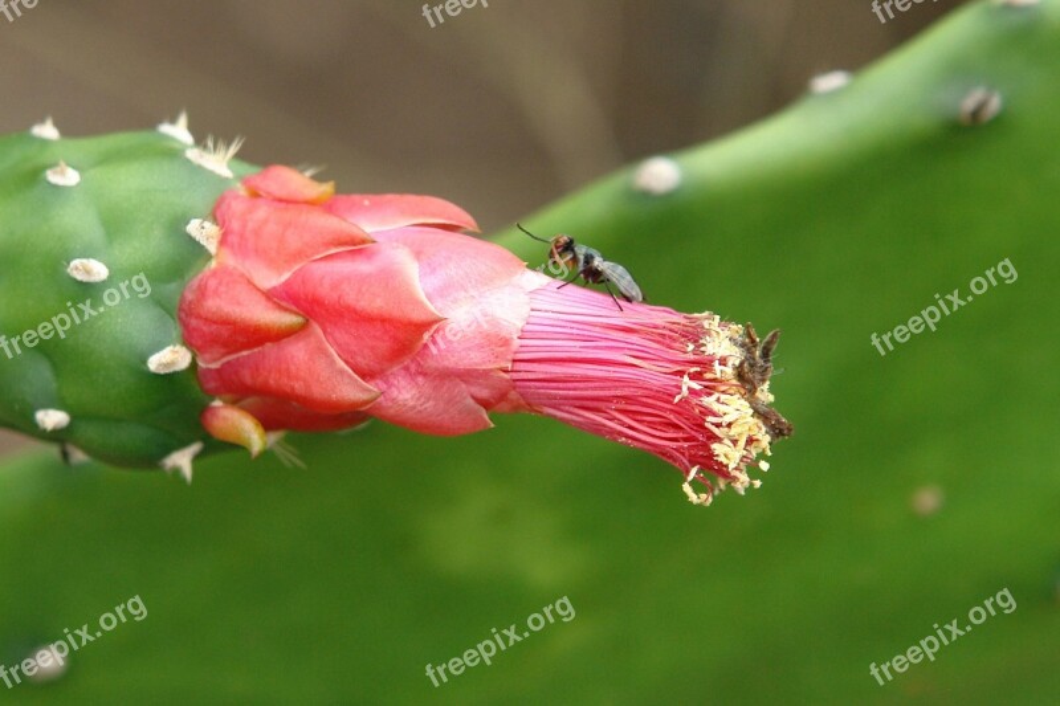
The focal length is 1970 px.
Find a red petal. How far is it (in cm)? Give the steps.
Location: (293, 375)
Edges: (200, 367), (378, 391)
Apparent size = sqrt((378 - 200)^2 + (391 - 367)^2) = 180 px
Physical size: about 1.0 cm
Distance = focal length * physical size / apparent size = 1970 * 1.0 / 180 = 10.9 cm
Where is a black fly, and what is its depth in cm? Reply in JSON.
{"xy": [590, 266], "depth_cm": 12.2}
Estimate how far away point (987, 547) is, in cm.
15.3
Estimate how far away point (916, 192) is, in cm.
13.7
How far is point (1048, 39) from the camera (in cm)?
13.1
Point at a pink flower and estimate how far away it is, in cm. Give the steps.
Location: (449, 337)
Edges: (195, 284), (789, 427)
Apparent size = sqrt((789 - 195)^2 + (427 - 284)^2) = 611 px
Physical size: about 3.5 cm
Distance = focal length * physical size / apparent size = 1970 * 3.5 / 611 = 11.3 cm
